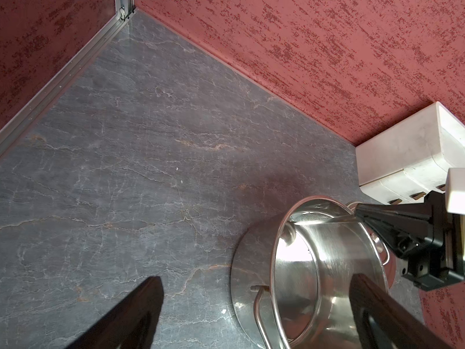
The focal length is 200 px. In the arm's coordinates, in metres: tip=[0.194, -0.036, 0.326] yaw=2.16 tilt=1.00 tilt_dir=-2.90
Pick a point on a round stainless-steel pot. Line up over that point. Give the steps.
Round stainless-steel pot: pixel (300, 255)
Going straight down, the gripper lands at: (170, 276)
Gap right in the image ≈ 0.297 m
Gap up in the image ≈ 0.043 m
Image right, in the arm's axes = (cos(yaw), sin(yaw)) = (cos(2.16), sin(2.16)) = (-0.556, 0.831)
Image up, in the arm's axes = (-sin(yaw), cos(yaw)) = (-0.831, -0.556)
Move = gap right · image right + gap up · image up = 0.297 · (-0.556, 0.831) + 0.043 · (-0.831, -0.556) = (-0.201, 0.223) m
Target = tip + move = (0.194, -0.036) + (-0.201, 0.223) = (-0.007, 0.187) m
Length of the move = √((-0.201)² + 0.223²) = 0.300 m
Lined up before moving (within 0.02 m)? 0.300 ≥ 0.02, so no
